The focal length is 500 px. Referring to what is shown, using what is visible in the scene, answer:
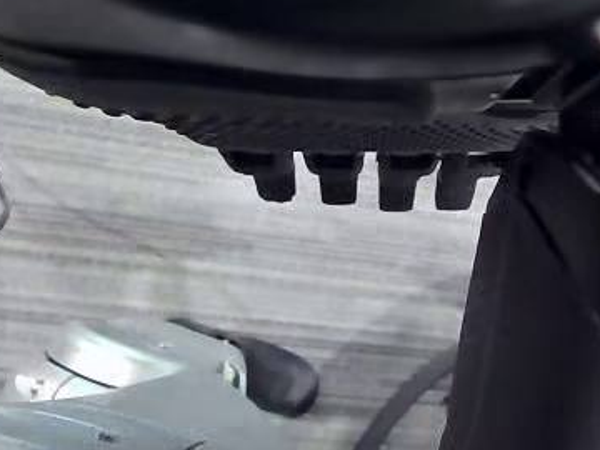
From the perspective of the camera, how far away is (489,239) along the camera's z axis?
65mm

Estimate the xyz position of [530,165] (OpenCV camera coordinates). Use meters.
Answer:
(0.028, -0.007, 0.057)

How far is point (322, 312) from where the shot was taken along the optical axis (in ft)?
2.02

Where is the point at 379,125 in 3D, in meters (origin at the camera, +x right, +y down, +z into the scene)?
(0.012, -0.015, 0.076)

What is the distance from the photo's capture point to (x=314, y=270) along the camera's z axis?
2.056 ft

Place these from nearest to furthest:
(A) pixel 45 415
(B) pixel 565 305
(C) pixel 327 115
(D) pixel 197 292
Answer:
(B) pixel 565 305 < (C) pixel 327 115 < (A) pixel 45 415 < (D) pixel 197 292

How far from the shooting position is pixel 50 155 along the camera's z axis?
0.64 meters

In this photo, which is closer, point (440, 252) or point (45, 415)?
point (45, 415)

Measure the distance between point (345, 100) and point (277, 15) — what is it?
1.5 cm

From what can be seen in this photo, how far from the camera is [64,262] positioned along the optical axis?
61.4 centimetres

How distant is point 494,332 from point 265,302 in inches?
22.17

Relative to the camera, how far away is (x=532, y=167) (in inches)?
2.24

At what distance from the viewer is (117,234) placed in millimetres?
623

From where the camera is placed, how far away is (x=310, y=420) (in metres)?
0.59

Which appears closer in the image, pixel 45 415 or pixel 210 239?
pixel 45 415

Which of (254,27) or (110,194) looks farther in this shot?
(110,194)

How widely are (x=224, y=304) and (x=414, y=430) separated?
0.28 metres

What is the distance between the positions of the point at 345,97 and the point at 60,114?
26.27 inches

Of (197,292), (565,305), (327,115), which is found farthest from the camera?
(197,292)

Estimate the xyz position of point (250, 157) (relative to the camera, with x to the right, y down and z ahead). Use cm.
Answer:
(-1.1, -1.5, 11.4)

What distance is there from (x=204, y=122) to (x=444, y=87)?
0.04 meters

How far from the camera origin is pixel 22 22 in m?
0.06

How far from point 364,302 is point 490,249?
0.57 metres
